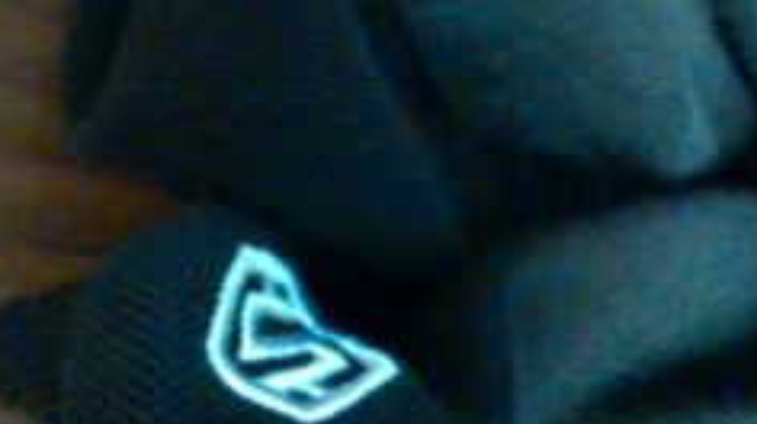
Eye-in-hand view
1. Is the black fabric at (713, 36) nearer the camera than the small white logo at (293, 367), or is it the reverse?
the small white logo
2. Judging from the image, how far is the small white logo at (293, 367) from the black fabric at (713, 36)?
0.053 m
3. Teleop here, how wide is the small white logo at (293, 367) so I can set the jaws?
0.012 m
